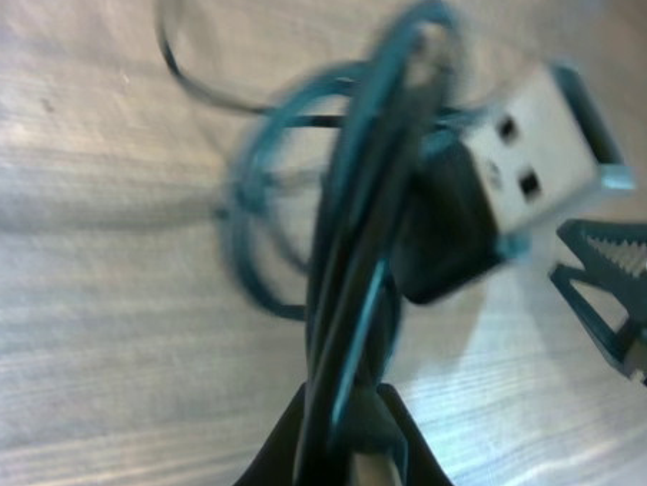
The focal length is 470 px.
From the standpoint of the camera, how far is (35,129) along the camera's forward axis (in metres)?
0.210

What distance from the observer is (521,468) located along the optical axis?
0.382 metres

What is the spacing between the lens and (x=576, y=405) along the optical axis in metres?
0.433

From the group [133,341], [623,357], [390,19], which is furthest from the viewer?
[390,19]

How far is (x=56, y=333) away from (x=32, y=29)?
13.5 centimetres

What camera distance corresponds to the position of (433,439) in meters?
0.329

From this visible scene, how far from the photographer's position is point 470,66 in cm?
37.4

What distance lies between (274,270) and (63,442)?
0.417 ft

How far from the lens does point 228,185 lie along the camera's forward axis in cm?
25.7

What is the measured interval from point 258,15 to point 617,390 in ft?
1.649

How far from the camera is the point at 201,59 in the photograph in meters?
0.252

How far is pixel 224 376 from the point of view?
249mm

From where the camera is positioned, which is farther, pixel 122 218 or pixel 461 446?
pixel 461 446

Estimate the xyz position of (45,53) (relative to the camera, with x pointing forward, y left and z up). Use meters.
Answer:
(0.214, 0.125, 0.085)

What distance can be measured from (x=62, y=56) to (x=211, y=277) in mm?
124

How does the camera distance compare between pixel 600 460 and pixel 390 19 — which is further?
pixel 600 460

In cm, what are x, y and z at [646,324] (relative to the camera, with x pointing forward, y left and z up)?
(25.9, -18.9, -4.8)

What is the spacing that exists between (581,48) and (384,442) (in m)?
0.543

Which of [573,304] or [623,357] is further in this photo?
[573,304]

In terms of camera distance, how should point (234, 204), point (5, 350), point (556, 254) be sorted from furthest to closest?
point (556, 254)
point (234, 204)
point (5, 350)

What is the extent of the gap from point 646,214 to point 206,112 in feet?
1.778

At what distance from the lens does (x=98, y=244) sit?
0.724 feet

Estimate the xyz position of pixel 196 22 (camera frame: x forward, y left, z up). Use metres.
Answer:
(0.252, 0.068, 0.118)
